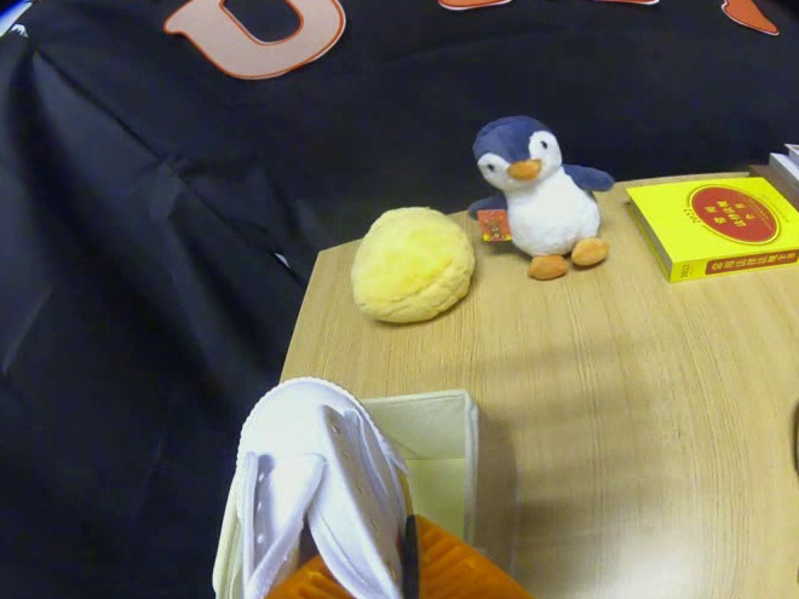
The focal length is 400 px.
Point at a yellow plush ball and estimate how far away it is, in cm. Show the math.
Position in the image: (412, 264)
Edge pixels: (352, 266), (475, 266)
Span in the image = 475 - 352 = 123 px
Physical span: about 14.9 cm
Distance from the camera = focal length * physical span / span in the image = 400 * 14.9 / 123 = 48.5 cm
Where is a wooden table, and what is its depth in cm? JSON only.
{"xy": [648, 415], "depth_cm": 33.1}
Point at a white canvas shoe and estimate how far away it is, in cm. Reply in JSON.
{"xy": [315, 488], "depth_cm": 12.1}
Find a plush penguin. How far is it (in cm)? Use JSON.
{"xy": [539, 199], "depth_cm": 40.6}
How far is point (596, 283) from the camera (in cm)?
44.0
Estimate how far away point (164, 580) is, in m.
0.664
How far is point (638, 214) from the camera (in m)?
0.438
